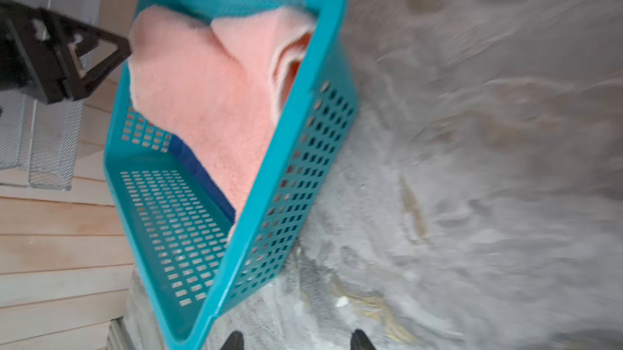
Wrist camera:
**If the image were rotated by four quarter turns, would the orange towel at (213, 76) sit on the right or left?**
left

**Is the pixel column number of the orange towel at (213, 76) lower than that of the image's centre column?**
yes

**If a pan meant to centre the basket at (200, 275) went the wrong way, which edge of the view would the basket at (200, 275) drift toward, left or right?**
left

